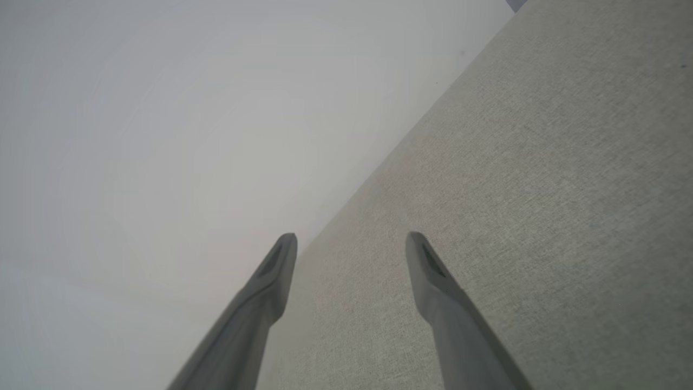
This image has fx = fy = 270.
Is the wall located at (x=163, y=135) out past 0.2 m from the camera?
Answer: yes
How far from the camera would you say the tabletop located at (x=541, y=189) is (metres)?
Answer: Depth: 0.176 m.
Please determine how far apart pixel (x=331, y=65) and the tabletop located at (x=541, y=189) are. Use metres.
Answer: About 0.445 m apart.
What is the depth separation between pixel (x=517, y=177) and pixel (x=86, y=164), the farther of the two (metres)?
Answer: 0.403 m behind.
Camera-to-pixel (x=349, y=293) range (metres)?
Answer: 0.311 m from the camera.
